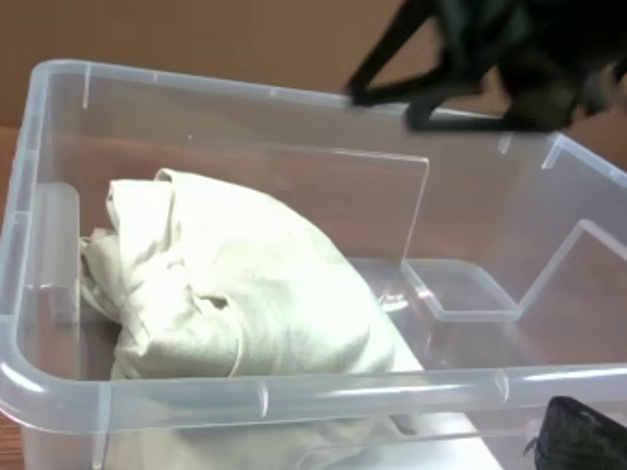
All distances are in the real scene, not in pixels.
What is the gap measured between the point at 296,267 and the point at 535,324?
0.241 m

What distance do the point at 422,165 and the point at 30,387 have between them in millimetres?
367

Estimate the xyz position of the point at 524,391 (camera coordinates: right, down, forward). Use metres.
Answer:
(0.066, 0.049, 0.198)

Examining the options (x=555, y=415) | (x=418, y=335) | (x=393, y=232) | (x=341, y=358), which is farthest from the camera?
(x=393, y=232)

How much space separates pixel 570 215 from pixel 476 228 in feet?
0.271

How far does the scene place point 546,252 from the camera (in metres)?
0.475

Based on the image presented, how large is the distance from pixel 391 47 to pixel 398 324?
0.210 meters

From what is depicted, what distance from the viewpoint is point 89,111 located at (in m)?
0.358

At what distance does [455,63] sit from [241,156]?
0.181 m

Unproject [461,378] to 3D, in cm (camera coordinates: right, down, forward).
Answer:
(4.5, 4.4, 19.1)

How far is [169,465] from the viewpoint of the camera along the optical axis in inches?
6.68

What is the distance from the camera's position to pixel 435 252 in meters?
0.524

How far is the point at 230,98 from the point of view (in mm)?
384

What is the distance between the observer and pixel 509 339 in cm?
46.2

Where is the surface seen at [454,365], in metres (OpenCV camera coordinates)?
(0.093, 0.088, 0.419)

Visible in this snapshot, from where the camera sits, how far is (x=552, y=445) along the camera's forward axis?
3.81 inches

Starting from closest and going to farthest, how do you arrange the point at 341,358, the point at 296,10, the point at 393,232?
the point at 341,358 → the point at 393,232 → the point at 296,10

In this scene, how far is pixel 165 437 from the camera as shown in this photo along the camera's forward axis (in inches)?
6.25

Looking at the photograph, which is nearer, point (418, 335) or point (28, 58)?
point (418, 335)

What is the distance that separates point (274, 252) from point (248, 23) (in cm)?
31.5

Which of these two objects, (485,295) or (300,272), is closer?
(300,272)

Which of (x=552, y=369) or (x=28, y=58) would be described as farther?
(x=28, y=58)

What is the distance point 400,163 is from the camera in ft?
1.498
